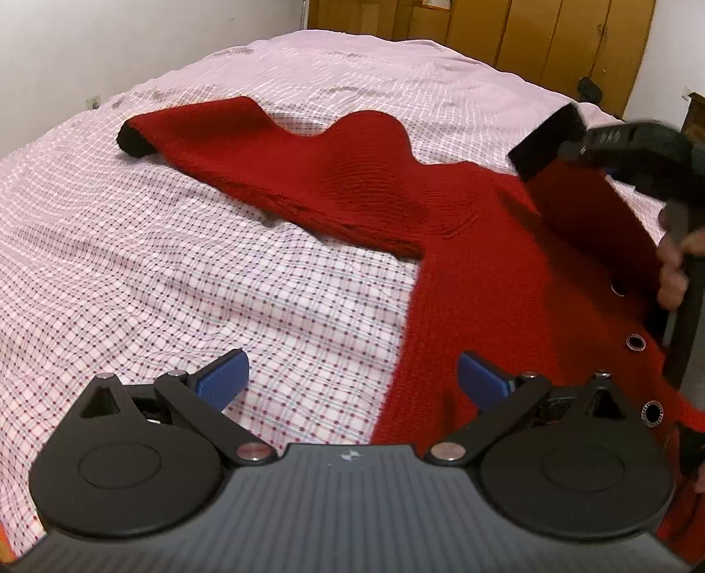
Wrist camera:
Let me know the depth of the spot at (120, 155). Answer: 31.3 cm
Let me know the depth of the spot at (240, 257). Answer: 23.1 cm
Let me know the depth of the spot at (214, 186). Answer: 28.5 cm
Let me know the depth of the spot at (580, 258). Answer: 28.0 cm
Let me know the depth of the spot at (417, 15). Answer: 225.3 cm
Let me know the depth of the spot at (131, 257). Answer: 21.7 cm
